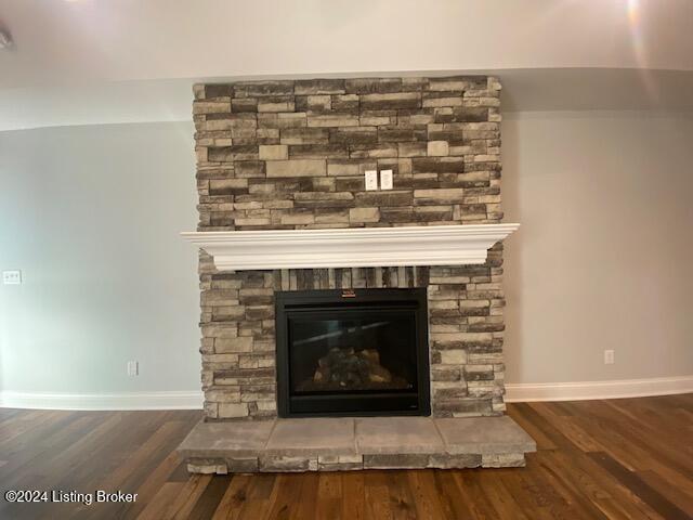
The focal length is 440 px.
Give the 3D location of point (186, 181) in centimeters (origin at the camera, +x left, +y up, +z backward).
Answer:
(122, 60, -334)

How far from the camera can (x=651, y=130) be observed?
11.1 ft

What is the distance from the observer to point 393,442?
239cm

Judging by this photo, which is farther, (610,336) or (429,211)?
(610,336)

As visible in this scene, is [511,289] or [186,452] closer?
[186,452]

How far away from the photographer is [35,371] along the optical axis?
347 centimetres

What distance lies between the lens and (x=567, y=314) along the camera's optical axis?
3.34 m

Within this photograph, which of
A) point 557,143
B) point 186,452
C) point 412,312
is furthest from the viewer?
point 557,143

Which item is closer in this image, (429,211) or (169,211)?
(429,211)

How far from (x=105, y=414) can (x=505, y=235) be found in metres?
3.14

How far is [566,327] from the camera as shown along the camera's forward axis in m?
3.34

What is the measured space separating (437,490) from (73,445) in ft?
7.53

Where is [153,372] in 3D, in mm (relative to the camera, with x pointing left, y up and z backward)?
(1503, -871, -3389)

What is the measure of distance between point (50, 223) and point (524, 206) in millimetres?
3675

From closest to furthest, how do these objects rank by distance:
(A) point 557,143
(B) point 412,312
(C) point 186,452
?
(C) point 186,452
(B) point 412,312
(A) point 557,143

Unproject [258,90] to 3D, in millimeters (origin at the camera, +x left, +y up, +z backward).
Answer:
(544, 1046, -2689)

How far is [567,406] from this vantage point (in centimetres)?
322

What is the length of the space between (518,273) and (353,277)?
139cm

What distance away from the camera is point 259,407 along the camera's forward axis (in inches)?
107

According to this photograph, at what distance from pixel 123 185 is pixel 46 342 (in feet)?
4.60

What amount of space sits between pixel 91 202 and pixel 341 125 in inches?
82.8

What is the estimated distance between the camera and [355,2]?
2.26m

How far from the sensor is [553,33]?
242 centimetres
